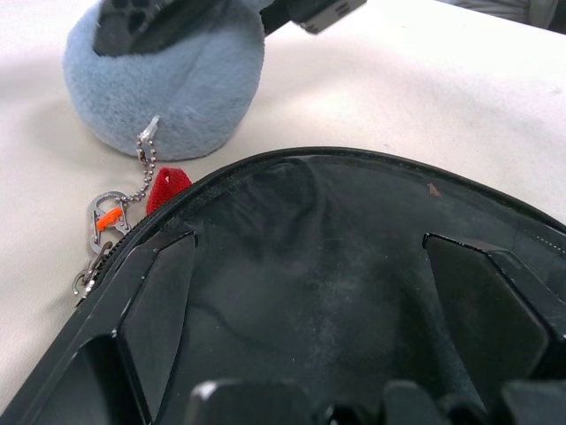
**Question:** Depth estimate for the paddle at pixel (355,266), please. Give it in m. Round it. Return JSON.
**Answer:** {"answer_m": 0.12}

**Question:** Say which is nearer to the lens: the spot at pixel (428,380) or the spot at pixel (541,118). Return JSON.
**Answer:** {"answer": "spot at pixel (428,380)"}

**Question:** Looking at this photo, what's the depth of the spot at pixel (543,197)? Give it in m. Round it. Return JSON.
**Answer:** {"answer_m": 0.18}

**Question:** In this picture, how far from the camera is the spot at pixel (256,323)? Give it in m. Round it. Return JSON.
**Answer:** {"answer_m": 0.10}

**Question:** Depth to the spot at pixel (211,143), please. Give it in m. Round it. Return JSON.
**Answer:** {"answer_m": 0.17}

**Question:** Is it more than 0.19 meters from the camera to the spot at pixel (302,346)? Return JSON.
**Answer:** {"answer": false}

**Question:** Say the depth of the spot at pixel (416,299). Give it in m. Round it. Return JSON.
**Answer:** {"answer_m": 0.11}

**Question:** Calculate the distance from the spot at pixel (543,197) to the paddle at pixel (355,266). Give it in m. Round it. Return JSON.
**Answer:** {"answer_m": 0.12}

